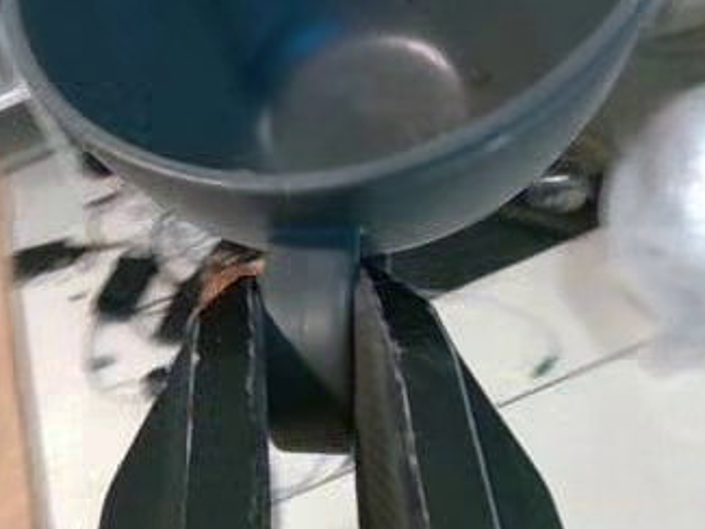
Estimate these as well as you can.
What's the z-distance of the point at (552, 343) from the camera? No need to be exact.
113cm

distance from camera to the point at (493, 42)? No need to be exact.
16cm

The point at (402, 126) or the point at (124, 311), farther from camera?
the point at (124, 311)

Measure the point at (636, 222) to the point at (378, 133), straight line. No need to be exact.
93cm

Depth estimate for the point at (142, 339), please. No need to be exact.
123cm

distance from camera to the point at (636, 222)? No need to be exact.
104cm

